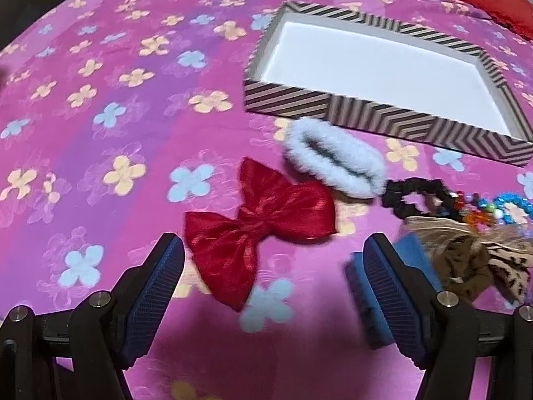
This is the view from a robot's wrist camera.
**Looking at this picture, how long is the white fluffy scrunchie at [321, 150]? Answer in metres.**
close to 0.081 m

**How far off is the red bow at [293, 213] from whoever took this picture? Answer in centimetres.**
It's 20.3 cm away.

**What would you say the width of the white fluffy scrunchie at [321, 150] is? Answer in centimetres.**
Roughly 4.2 cm.

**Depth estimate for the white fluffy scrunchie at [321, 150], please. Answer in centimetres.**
The white fluffy scrunchie at [321, 150] sits about 22.2 cm away.

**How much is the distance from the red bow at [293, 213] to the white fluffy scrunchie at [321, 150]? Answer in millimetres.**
It comes to 51 mm.

